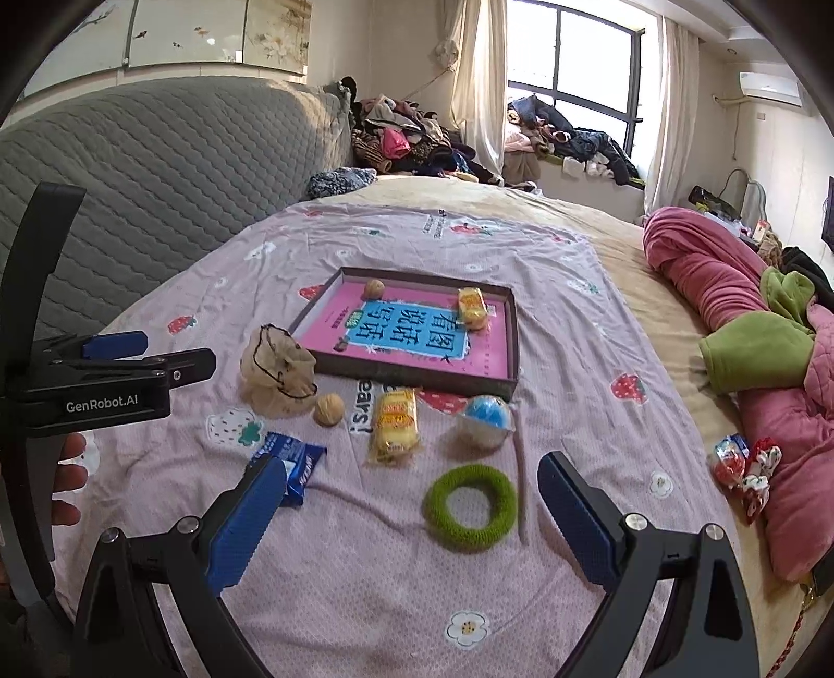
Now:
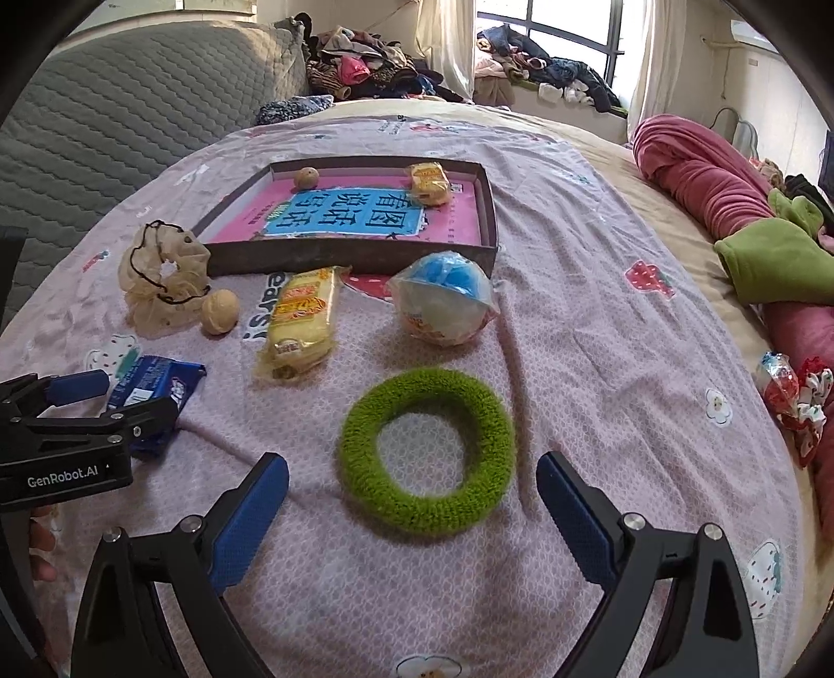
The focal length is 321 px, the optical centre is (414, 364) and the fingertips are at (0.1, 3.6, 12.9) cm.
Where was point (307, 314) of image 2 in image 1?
[403, 425]
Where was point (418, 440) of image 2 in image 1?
[467, 501]
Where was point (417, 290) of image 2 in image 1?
[472, 423]
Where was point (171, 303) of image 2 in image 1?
[291, 397]
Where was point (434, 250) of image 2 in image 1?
[479, 385]
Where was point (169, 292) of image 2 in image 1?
[286, 387]
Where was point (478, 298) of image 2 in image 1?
[505, 427]
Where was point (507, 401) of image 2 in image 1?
[515, 481]
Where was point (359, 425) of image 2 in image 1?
[436, 493]
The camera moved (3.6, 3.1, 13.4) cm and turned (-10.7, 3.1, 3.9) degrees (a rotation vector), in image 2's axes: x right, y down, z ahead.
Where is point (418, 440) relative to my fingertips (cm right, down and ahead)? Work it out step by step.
In image 1: (467, 501)
Lens distortion: too large to triangulate
Depth ~ 15.0 cm
Right of the camera = (x - centre x) * depth / focal length = (418 - 414) * 15.0 / 321 = 0.2 cm
Down from the camera = (y - centre y) * depth / focal length = (440 - 364) * 15.0 / 321 = 3.6 cm
Offset = (right, down, depth) - fingertips = (0.2, 3.6, 15.0) - (0.1, 3.6, 12.9) = (0.1, 0.0, 2.1) cm
Would closing now pinch that exact spot? no
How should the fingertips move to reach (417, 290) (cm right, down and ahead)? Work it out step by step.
In image 1: (472, 423)
Lens distortion: small
Corrected for the turn = (472, 423) rotated by (10.7, -3.1, -3.9) degrees = (455, 359)
Shift in y = 359 - 290 = 69 px
Pixels from centre = 359 - 364 = -5 px
Depth = (focal length * move down - pixels from centre * move ahead) / shift = (321 * 3.1 - (-5) * 13.4) / 69 = (995.1 - (-67)) / 69 = 1062.1 / 69 = 15.4 cm
Right of the camera = (x - centre x) * depth / focal length = (417 - 414) * 15.4 / 321 = 0.1 cm
Down from the camera = (y - centre y) * depth / focal length = (290 - 364) * 15.4 / 321 = -3.6 cm
Offset = (right, down, depth) - fingertips = (0.1, -3.6, 15.4) - (0.1, 3.6, 12.9) = (0.0, -7.2, 2.5) cm
Would closing now pinch that exact spot? no
